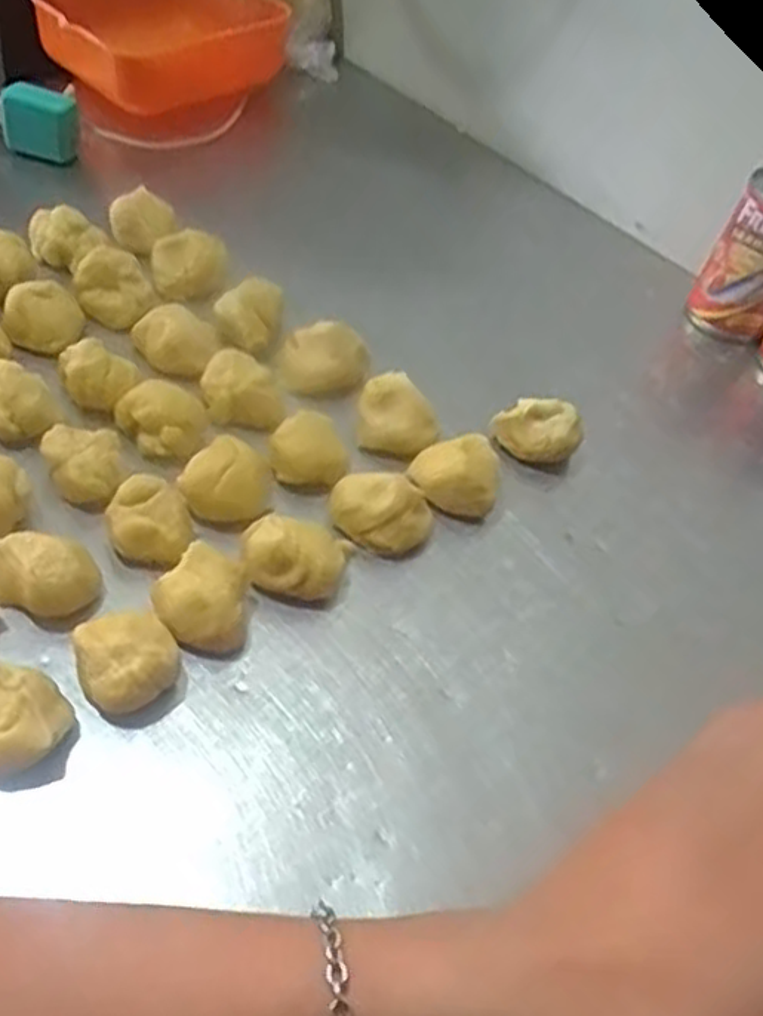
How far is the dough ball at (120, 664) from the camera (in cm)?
37.4
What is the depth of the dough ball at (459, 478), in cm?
45.7
